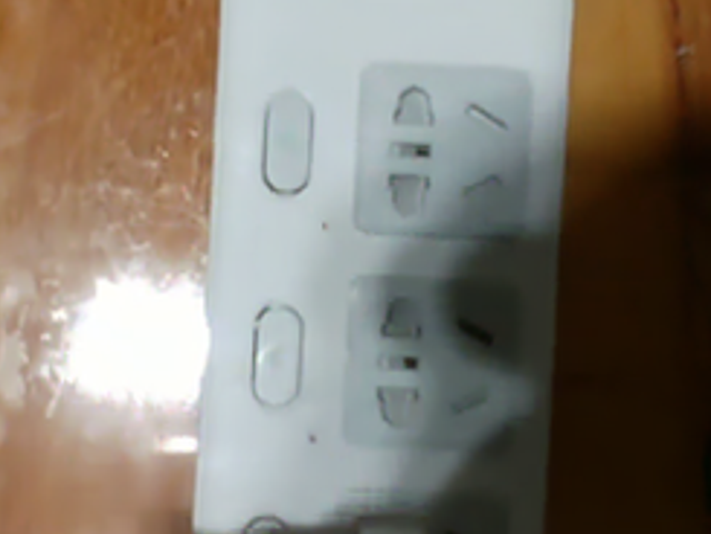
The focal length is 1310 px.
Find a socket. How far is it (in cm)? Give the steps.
Position in the image: (442, 114)
Edges: (358, 150), (529, 150)
Apparent span = 529 - 358 = 171 px
True span ≈ 3.4 cm
Distance = focal length × true span / apparent span = 1310 × 3.4 / 171 = 26.0 cm
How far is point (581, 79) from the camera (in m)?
0.29
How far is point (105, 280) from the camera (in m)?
0.29
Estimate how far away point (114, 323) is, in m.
0.29
